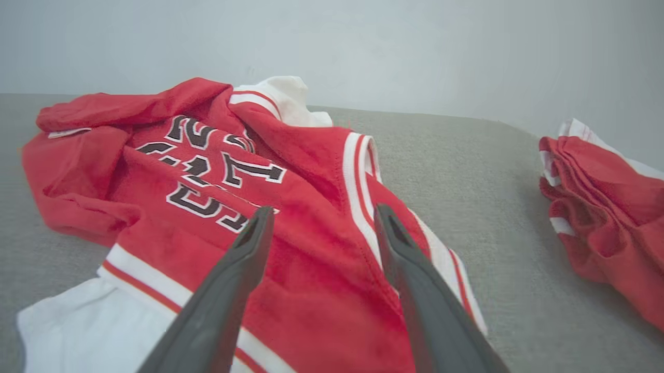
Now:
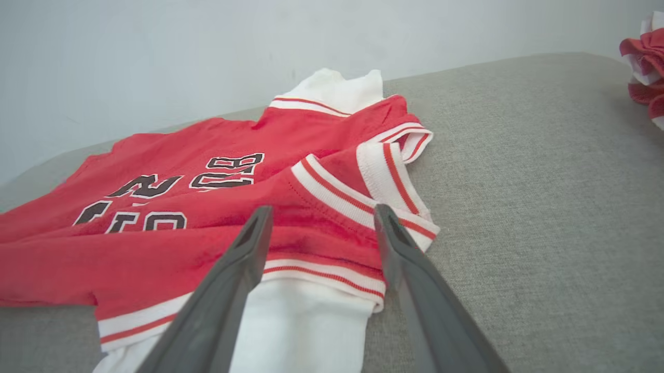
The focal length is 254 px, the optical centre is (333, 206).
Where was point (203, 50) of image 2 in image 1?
[147, 19]
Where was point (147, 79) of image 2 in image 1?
[74, 33]
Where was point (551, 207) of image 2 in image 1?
hidden
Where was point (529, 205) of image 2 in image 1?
hidden
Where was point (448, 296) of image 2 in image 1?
on the gripper
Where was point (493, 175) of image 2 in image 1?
hidden
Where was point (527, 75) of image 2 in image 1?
[459, 141]
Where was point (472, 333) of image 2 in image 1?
on the gripper
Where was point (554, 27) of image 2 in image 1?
[499, 95]
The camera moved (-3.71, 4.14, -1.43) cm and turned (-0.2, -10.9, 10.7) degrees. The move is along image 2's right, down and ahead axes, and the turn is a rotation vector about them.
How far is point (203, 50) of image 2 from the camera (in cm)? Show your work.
In image 1: (147, 19)
Lens distortion: too large to triangulate
Estimated depth ≈ 50.9 cm
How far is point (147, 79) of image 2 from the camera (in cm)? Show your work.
In image 1: (74, 33)
Lens distortion: too large to triangulate
Estimated depth ≈ 54.5 cm
